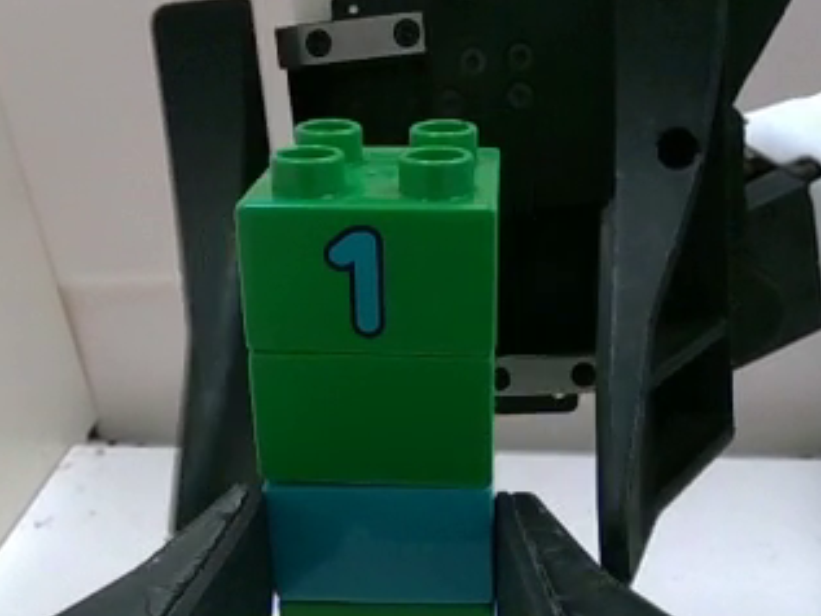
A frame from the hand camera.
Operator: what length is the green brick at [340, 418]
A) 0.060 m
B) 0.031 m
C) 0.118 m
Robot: B
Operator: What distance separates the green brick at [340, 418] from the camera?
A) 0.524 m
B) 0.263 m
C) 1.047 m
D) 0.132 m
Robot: D
